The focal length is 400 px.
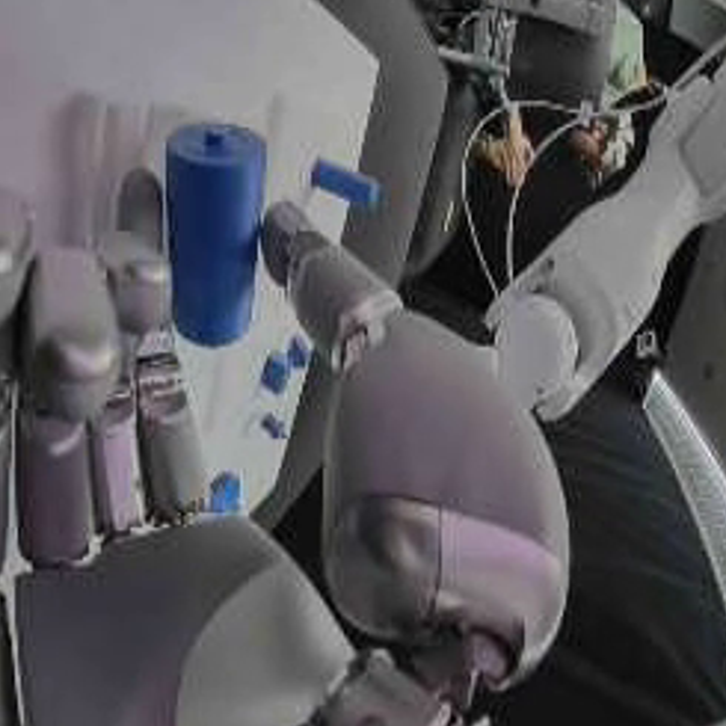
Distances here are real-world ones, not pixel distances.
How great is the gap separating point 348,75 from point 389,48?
98mm

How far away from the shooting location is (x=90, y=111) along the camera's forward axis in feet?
0.307

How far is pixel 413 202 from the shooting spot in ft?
2.088

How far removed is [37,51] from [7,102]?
0.015m

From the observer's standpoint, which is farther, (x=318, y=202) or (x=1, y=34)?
(x=318, y=202)

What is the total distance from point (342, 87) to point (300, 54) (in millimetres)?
67

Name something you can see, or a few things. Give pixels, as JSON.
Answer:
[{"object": "blue cylinder", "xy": [214, 235]}]

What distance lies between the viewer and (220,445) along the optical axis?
0.283m

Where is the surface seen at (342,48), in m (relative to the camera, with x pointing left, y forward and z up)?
(0.004, 0.238, 0.168)

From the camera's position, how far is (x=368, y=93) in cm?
30.4

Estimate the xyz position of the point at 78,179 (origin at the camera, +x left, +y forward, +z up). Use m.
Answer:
(0.090, 0.099, 0.047)

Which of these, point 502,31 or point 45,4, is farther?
point 502,31

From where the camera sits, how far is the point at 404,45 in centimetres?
36.0

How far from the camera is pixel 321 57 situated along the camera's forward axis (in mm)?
216

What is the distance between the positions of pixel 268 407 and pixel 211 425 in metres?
0.086

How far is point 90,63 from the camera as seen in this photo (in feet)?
0.284

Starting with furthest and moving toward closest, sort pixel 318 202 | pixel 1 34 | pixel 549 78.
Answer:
pixel 549 78 > pixel 318 202 > pixel 1 34

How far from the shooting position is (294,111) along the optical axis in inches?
8.16
